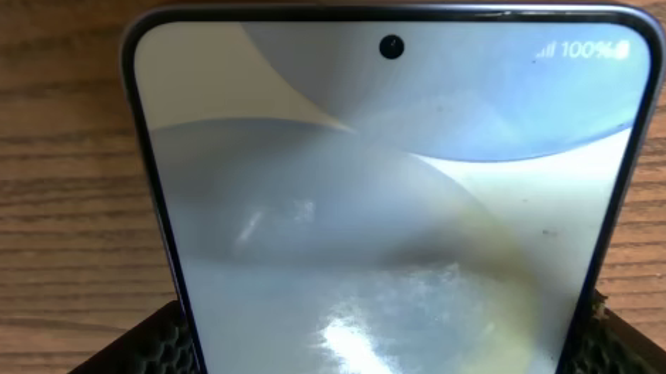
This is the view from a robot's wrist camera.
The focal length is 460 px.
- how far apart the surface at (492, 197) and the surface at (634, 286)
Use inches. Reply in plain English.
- The straight-line distance between the surface at (492, 197) and the surface at (634, 286) is 4.4 inches.
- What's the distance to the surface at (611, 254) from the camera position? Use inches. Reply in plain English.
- The surface at (611, 254) lies at roughly 5.6 inches from the camera.
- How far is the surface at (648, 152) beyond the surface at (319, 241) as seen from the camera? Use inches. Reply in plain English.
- How much farther the surface at (648, 152) is than the surface at (319, 241) from the camera: 1.8 inches.
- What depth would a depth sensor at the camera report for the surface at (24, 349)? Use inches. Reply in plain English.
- The surface at (24, 349) is at a depth of 5.8 inches.
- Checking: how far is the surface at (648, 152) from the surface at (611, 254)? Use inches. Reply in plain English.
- The distance from the surface at (648, 152) to the surface at (611, 254) is 1.4 inches.
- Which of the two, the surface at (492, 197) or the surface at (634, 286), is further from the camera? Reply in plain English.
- Ranking the surface at (492, 197) and the surface at (634, 286) by depth, the farther comes out as the surface at (634, 286).
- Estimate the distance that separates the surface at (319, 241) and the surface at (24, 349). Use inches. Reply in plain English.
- Straight-line distance, the surface at (319, 241) to the surface at (24, 349): 4.7 inches.
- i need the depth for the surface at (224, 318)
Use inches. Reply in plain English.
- Looking through the camera, the surface at (224, 318) is about 3.6 inches away.
